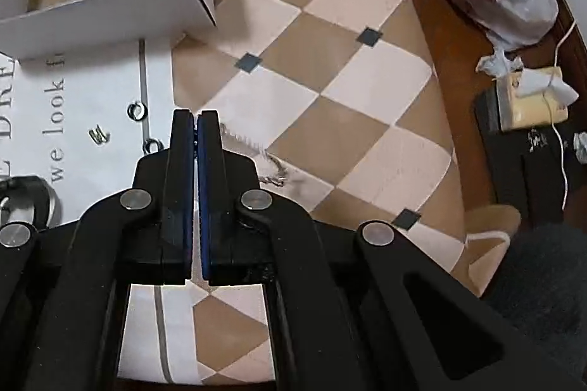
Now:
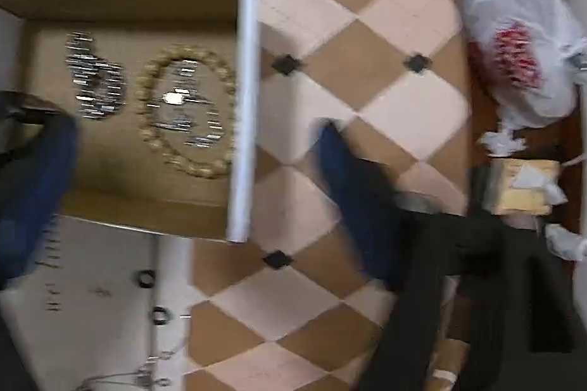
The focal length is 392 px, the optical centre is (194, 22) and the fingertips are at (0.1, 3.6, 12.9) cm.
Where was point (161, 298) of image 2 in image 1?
[153, 130]
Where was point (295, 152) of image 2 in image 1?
out of view
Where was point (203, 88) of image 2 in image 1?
out of view
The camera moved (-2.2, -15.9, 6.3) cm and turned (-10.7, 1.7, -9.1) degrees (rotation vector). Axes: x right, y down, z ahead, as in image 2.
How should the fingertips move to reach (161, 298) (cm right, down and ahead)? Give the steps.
Match in image 1: (153, 130)
Lens distortion: too large to triangulate
Depth by eye ≈ 20.5 cm
Right of the camera ≈ -2.1 cm
Down from the camera ≈ 17.8 cm
From the fingertips = (right, down, depth) - fingertips = (-2.1, 17.8, 20.5) - (0.1, 3.6, 12.9) = (-2.2, 14.2, 7.6) cm
Would the fingertips close on that exact spot? no
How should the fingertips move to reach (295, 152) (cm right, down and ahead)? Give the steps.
Match in image 1: out of view, so can't triangulate
Depth by eye ≈ 21.7 cm
Right of the camera ≈ 6.0 cm
Down from the camera ≈ 7.7 cm
From the fingertips = (right, down, depth) - fingertips = (6.0, 7.7, 21.7) - (0.1, 3.6, 12.9) = (5.9, 4.1, 8.8) cm
Would the fingertips close on that exact spot? no
